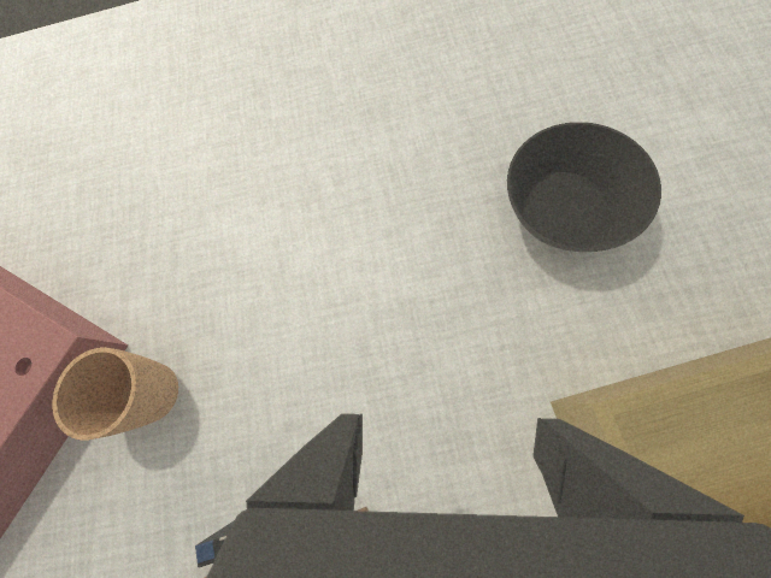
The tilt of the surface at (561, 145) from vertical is 25°.
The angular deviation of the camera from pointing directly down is 17°.
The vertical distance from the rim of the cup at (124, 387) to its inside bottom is 4.3 centimetres.
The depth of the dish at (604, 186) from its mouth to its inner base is 3.1 centimetres.
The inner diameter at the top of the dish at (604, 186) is 8.6 centimetres.
